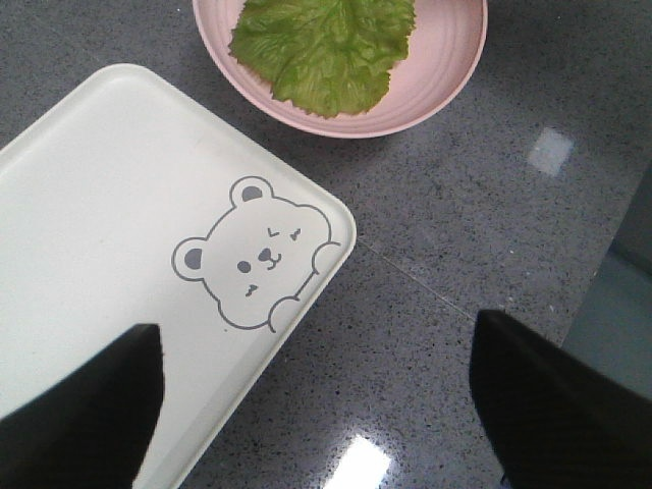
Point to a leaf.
(326,46)
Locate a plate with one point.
(428,92)
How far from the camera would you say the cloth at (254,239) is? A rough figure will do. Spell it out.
Not in the image.
